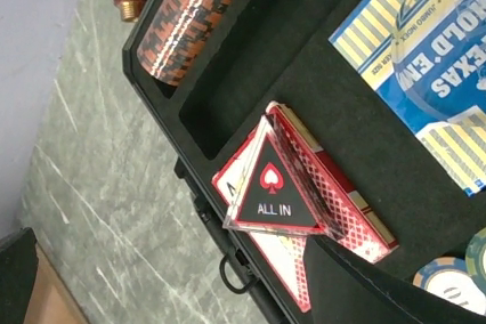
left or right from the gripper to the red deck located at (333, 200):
right
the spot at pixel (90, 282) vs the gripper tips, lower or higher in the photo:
lower
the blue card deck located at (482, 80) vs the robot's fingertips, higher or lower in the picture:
higher
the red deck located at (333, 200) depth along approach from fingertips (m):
0.063
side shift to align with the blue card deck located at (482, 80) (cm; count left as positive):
-11.4
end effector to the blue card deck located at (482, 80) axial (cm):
6.3
